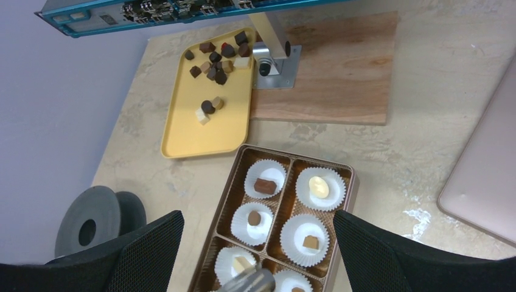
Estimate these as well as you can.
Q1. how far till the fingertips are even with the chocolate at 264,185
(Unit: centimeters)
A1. Around 21.2 cm.

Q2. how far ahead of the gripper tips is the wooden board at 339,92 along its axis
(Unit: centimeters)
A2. Around 32.7 cm.

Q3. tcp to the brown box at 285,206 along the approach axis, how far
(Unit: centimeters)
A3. Around 16.5 cm.

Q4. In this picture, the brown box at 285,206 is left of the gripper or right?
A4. Right.

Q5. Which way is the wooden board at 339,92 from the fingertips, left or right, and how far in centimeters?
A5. Right 14.2 cm.

